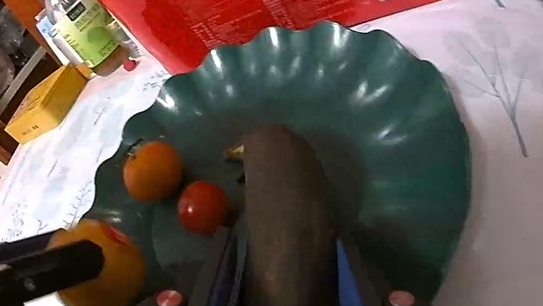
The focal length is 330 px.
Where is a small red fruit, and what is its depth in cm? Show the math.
Pixel: (202, 204)
Endpoints: (196, 232), (210, 182)
Size in the image = √((210 - 196)² + (232 - 182)²) = 52 px
True size ≈ 2.7 cm
Distance from the camera = focal length · true size / size in the image = 330 · 2.7 / 52 = 17.1 cm
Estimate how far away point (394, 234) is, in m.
0.128
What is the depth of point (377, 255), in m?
0.127
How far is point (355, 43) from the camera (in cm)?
19.9
